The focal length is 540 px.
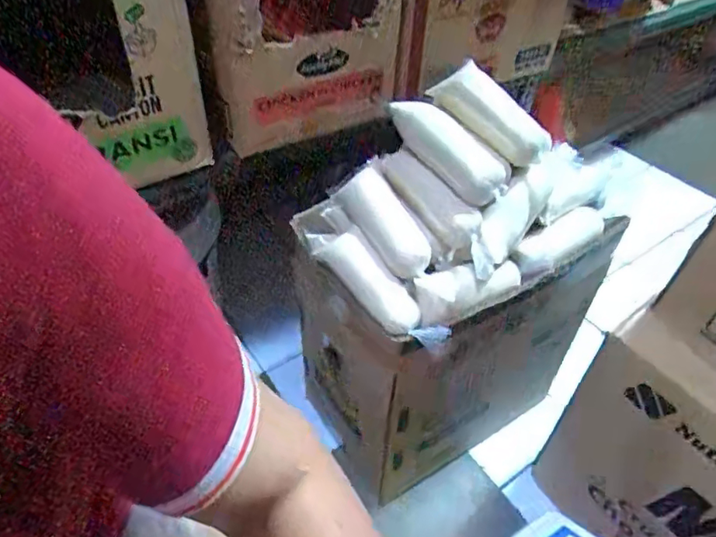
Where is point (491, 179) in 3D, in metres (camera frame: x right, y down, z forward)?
(0.134, -0.089, 0.540)

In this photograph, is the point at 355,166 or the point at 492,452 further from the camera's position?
the point at 492,452

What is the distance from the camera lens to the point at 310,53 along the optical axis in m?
0.566

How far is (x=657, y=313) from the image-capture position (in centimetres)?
59.3

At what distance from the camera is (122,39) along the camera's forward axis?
49.3cm

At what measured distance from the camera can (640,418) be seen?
2.067ft

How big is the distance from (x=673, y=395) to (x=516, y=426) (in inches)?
19.21

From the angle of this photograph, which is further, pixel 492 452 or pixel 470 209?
pixel 492 452

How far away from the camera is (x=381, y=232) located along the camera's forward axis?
582 mm

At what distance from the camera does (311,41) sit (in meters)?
0.556

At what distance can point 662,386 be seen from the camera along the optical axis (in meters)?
0.598

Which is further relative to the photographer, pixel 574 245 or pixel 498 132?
pixel 574 245

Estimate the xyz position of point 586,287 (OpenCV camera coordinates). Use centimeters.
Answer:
(32.1, 2.7, 76.0)

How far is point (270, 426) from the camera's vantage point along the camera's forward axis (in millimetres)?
301

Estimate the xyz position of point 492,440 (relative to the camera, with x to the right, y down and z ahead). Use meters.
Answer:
(0.254, 0.324, 1.020)

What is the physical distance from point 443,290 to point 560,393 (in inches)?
25.54

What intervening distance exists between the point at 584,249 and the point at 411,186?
0.230 m

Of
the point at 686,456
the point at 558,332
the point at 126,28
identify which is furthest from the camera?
the point at 558,332

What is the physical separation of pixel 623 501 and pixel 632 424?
112mm

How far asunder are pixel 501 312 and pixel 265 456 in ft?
1.268

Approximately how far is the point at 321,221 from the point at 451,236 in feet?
0.531

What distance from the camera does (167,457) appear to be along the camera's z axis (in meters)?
0.266

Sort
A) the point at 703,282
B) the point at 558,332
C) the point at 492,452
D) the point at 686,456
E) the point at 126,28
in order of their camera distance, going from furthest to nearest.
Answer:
the point at 492,452
the point at 558,332
the point at 686,456
the point at 703,282
the point at 126,28
